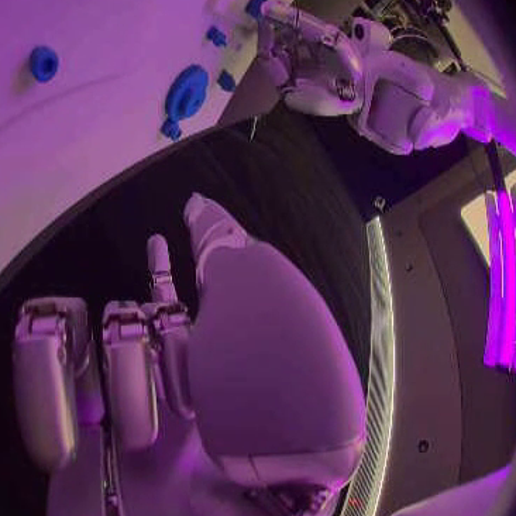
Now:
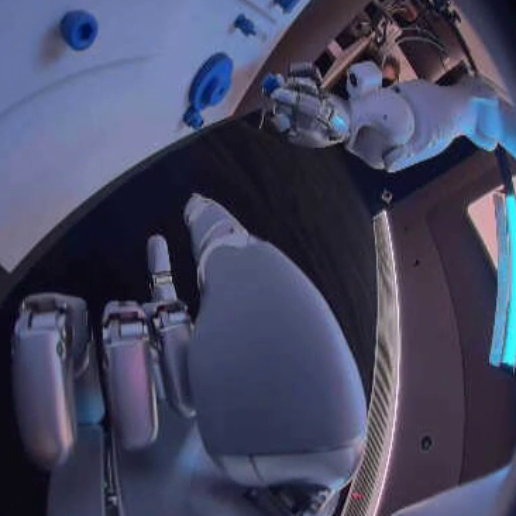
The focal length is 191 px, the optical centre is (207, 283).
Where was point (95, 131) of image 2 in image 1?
[75, 145]
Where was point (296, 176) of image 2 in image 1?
[288, 186]
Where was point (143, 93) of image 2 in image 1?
[118, 109]
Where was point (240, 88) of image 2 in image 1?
[221, 98]
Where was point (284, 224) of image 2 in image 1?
[274, 233]
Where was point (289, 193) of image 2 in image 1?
[280, 202]
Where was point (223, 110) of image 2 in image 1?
[201, 122]
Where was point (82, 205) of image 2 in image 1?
[66, 212]
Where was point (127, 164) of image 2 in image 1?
[109, 174]
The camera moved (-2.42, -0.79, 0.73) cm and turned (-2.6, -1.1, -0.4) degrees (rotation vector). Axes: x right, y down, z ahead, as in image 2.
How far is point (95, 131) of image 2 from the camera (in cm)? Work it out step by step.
In image 1: (75, 145)
Lens distortion: too large to triangulate
Depth by eye ~ 11.3 cm
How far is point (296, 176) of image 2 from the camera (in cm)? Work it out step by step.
In image 1: (288, 186)
Lens distortion: too large to triangulate
Depth by eye ~ 111.3 cm
